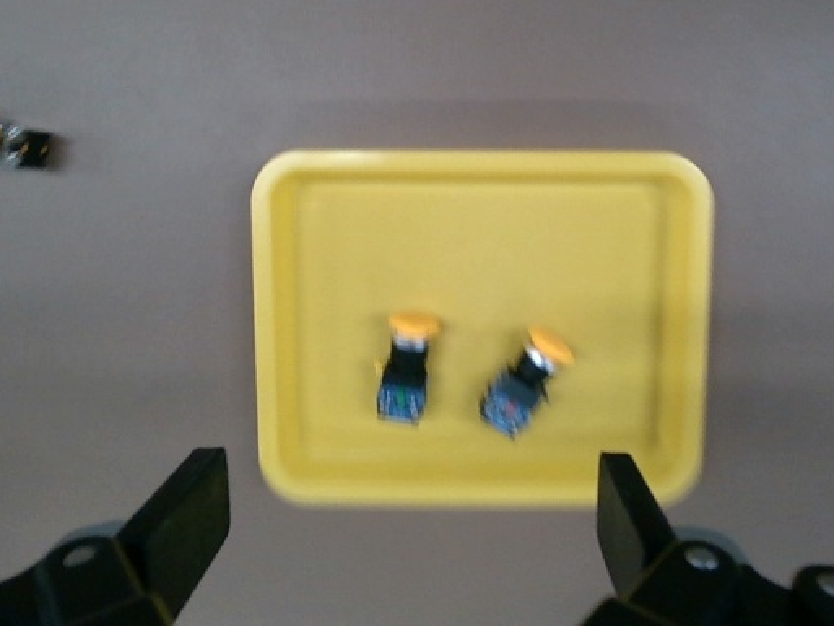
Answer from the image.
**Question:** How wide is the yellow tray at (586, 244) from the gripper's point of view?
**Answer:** Probably around 33.4 centimetres.

